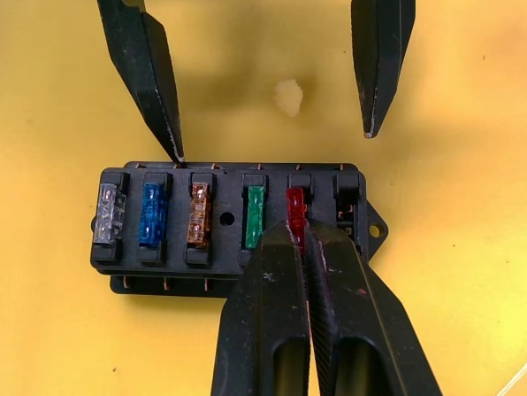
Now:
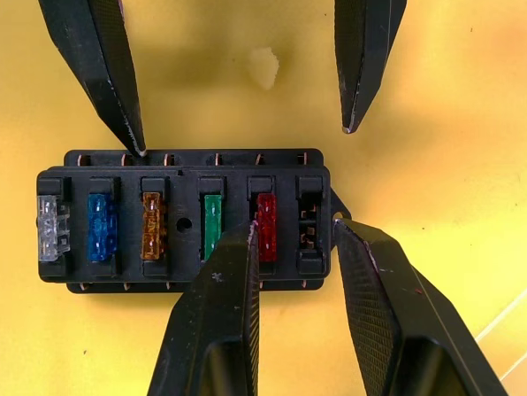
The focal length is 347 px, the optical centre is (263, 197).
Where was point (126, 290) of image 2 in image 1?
[164, 290]
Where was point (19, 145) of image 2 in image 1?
[80, 161]
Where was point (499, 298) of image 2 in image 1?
out of view
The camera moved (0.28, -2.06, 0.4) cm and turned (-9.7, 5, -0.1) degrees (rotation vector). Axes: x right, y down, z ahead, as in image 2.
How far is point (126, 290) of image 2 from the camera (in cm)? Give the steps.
Same point in image 1: (164, 290)
Lens distortion: small
Without the rotation = (164, 290) rotated by (9.7, -5, 0.1) degrees = (134, 231)
Parallax in y = 231 − 290 = -59 px
Pixels from centre = 231 − 197 = 34 px
Depth = (focal length × move down − pixels from centre × move ahead) ÷ parallax = (347 × (-2.06) − 34 × 0.4) ÷ (-59) = (-714.82 − 13.6) ÷ (-59) = -728.42 ÷ (-59) = 12.3 cm
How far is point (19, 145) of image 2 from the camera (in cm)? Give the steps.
Same point in image 1: (80, 161)
Lens distortion: small
Without the rotation = (80, 161) rotated by (9.7, -5, 0.1) degrees = (32, 96)
Parallax in y = 96 − 145 = -49 px
Pixels from centre = 96 − 197 = -101 px
Depth = (focal length × move down − pixels from centre × move ahead) ÷ parallax = (347 × (-2.06) − (-101) × 0.4) ÷ (-49) = (-714.82 − (-40.4)) ÷ (-49) = -674.42 ÷ (-49) = 13.8 cm
